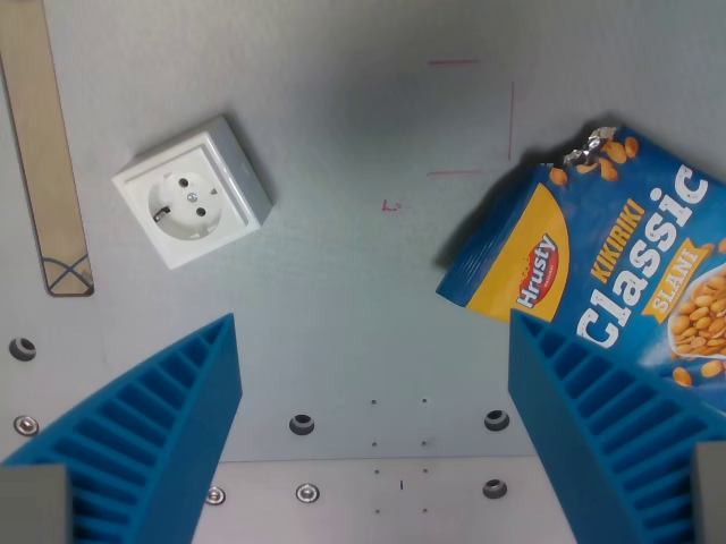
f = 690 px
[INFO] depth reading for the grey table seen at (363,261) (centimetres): 45.1
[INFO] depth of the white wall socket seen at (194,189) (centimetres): 38.5
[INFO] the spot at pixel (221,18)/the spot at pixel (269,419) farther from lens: spot at pixel (269,419)
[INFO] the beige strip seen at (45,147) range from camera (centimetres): 41.6
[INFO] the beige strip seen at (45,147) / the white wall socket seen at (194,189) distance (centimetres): 10.5
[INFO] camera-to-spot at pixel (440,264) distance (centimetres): 45.3
